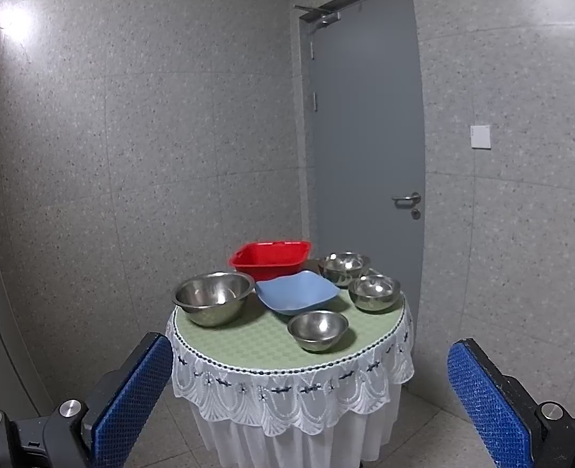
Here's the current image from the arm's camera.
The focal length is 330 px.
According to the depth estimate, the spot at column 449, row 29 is 3.5 ft from the camera.
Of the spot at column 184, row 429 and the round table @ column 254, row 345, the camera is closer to the round table @ column 254, row 345.
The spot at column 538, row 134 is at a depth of 2.9 ft.
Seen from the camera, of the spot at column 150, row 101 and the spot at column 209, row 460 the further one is the spot at column 150, row 101.
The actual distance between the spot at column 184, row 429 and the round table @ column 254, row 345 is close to 4.1 ft.
